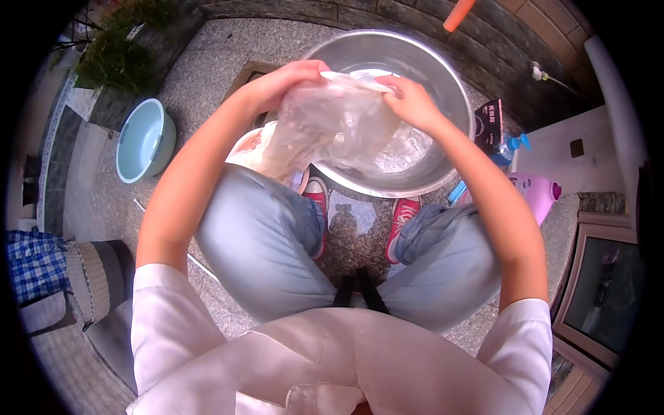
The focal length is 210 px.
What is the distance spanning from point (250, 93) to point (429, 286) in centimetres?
39.4

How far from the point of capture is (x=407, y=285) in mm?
358

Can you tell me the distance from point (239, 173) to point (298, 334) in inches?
8.69

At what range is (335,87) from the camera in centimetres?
26.3

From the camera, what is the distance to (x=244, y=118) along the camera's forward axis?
23.1 cm

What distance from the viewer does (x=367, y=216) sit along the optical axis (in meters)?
0.675

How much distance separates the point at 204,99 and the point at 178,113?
0.155 m

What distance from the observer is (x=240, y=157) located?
529 mm

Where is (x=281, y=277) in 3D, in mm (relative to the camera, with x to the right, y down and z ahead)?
(-71, 95, 305)

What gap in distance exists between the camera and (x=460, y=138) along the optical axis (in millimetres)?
238

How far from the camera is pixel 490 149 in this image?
1.532 feet

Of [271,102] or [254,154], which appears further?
[254,154]

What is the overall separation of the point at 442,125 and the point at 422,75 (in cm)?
47.9

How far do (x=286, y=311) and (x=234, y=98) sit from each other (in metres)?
0.320

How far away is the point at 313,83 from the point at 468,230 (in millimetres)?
312

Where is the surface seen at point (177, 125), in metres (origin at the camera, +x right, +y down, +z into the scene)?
(-0.649, -0.384, 0.681)

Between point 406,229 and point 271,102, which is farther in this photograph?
point 406,229

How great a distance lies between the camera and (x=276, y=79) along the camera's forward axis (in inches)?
8.54

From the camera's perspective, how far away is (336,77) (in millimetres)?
260

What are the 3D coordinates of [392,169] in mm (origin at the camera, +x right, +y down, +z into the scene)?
(183, -129, 581)
